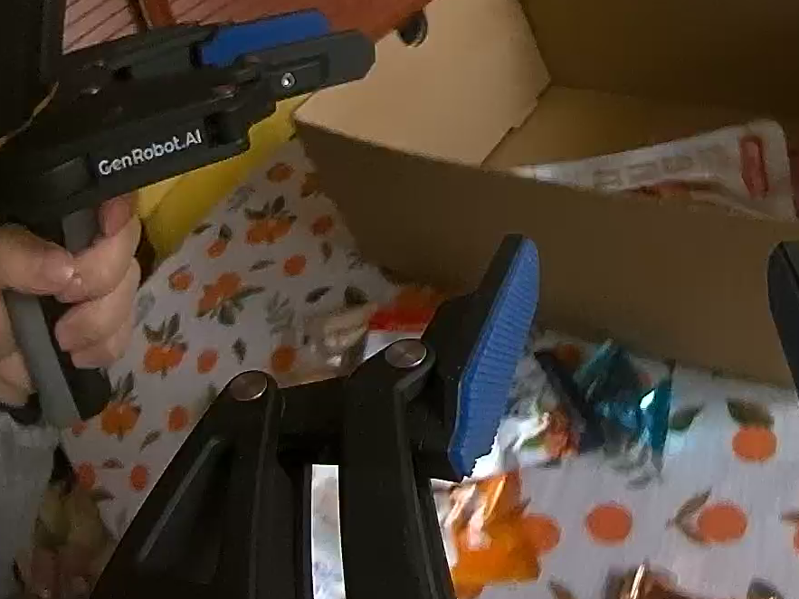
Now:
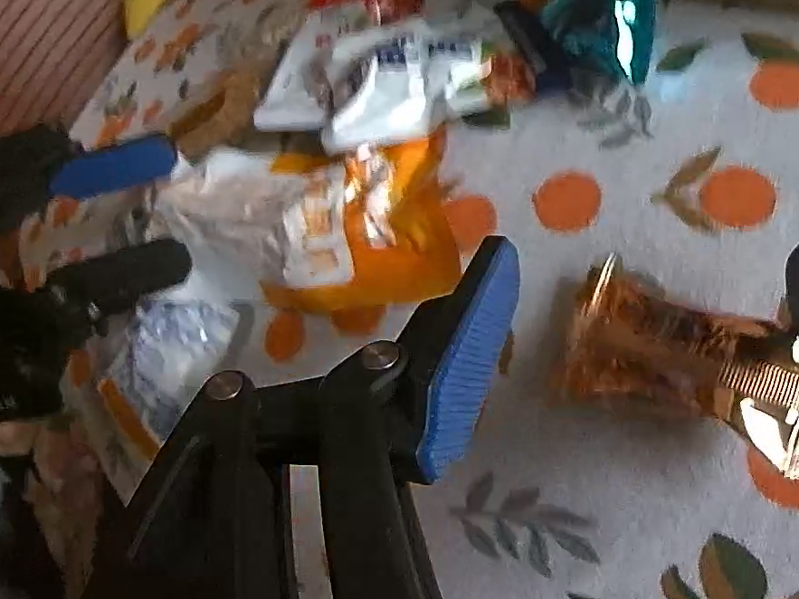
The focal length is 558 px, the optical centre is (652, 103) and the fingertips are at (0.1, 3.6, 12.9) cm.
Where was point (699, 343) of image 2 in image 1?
out of view
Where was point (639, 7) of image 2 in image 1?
[657, 398]
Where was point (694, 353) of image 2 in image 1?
out of view
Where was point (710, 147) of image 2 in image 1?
[705, 487]
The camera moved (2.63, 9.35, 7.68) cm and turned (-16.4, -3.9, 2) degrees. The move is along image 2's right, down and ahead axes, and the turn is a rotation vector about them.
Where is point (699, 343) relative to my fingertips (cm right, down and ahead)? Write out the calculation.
Same point in image 1: out of view, so can't triangulate
Depth by eye ~ 11.3 cm
Right of the camera ~ 1.0 cm
Down from the camera ~ 5.2 cm
Offset = (right, down, depth) - fingertips = (1.0, 5.2, 11.3) - (0.1, 3.6, 12.9) = (0.9, 1.6, -1.6) cm
Between the fingers? maybe
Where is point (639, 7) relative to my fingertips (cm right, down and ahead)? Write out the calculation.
Same point in image 1: (657, 398)
Lens distortion: too large to triangulate
Depth by eye ~ 17.4 cm
Right of the camera = (x - centre x) * depth / focal length = (639 - 652) * 17.4 / 558 = -0.4 cm
Down from the camera = (y - centre y) * depth / focal length = (7 - 103) * 17.4 / 558 = -3.0 cm
Offset = (right, down, depth) - fingertips = (-0.4, -3.0, 17.4) - (0.1, 3.6, 12.9) = (-0.5, -6.6, 4.5) cm
Between the fingers? no
